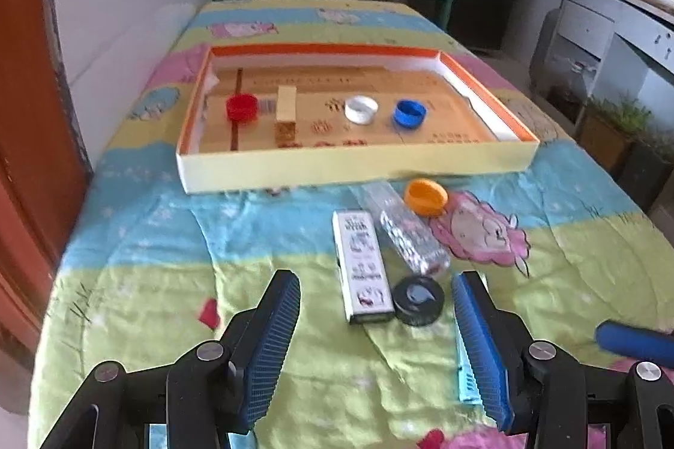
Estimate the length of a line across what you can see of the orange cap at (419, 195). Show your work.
Actual span ≈ 3.2 cm
Edge pixels: (405, 190), (446, 205)
Span in the image = √((446 − 405)² + (205 − 190)²) = 44 px
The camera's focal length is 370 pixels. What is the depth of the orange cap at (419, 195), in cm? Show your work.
Depth = focal length × actual span / span in the image = 370 × 3.2 / 44 = 26.9 cm
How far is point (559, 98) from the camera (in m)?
1.594
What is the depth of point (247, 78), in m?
0.394
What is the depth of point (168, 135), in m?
0.289
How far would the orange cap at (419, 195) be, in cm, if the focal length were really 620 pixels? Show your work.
Depth = focal length × actual span / span in the image = 620 × 3.2 / 44 = 45.1 cm
